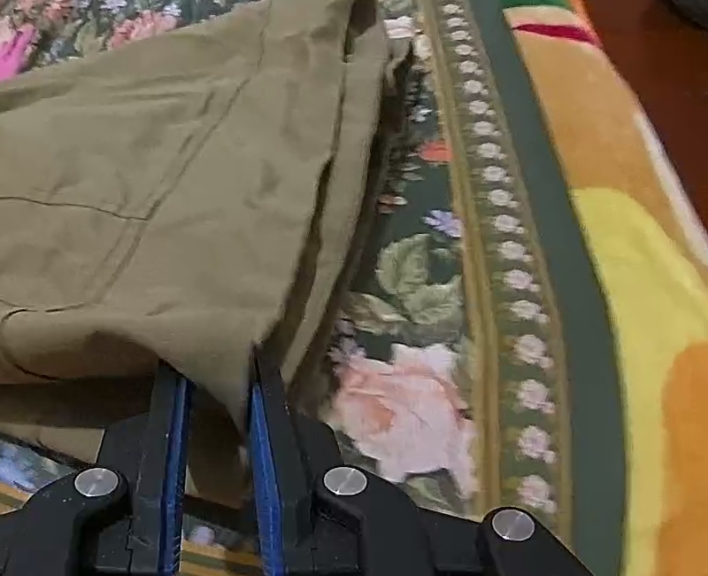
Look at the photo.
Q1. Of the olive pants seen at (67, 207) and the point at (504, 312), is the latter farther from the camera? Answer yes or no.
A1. yes

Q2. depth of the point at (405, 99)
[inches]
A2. Its depth is about 12.7 inches.

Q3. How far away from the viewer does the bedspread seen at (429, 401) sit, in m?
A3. Roughly 0.194 metres.

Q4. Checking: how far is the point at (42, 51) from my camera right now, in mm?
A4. The camera is 432 millimetres from the point at (42, 51).

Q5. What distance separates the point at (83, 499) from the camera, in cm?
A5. Depth: 6.9 centimetres.

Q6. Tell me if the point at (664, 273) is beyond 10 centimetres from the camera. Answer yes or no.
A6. yes

